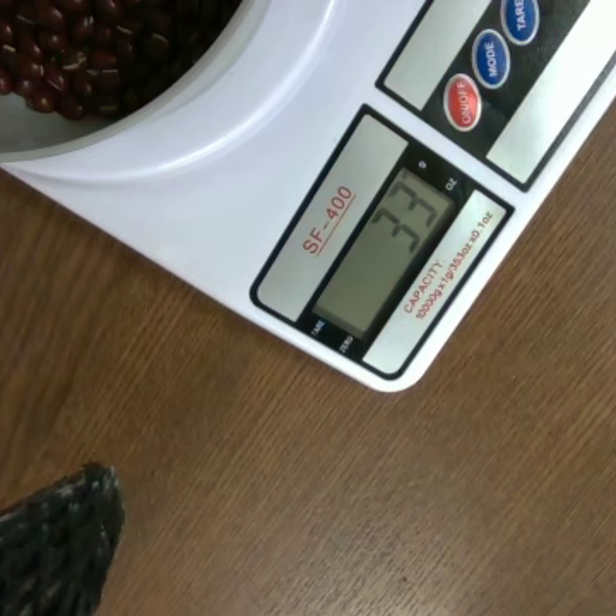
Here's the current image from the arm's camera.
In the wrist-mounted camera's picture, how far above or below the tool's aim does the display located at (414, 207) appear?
2.5 centimetres up
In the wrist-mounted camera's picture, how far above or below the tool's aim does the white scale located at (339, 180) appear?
3.4 centimetres up
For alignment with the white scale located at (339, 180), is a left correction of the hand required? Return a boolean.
true
